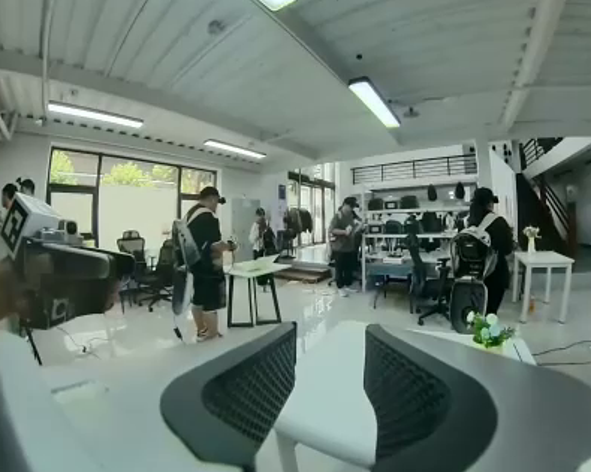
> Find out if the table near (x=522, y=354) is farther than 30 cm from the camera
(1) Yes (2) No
1
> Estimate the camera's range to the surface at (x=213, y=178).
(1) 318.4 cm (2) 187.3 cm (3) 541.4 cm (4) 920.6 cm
3
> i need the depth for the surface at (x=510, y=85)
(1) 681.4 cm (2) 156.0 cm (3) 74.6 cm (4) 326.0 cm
2
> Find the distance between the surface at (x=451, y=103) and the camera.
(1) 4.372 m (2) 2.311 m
2
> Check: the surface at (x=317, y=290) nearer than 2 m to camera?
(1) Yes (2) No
2
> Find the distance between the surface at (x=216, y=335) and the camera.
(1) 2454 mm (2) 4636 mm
1
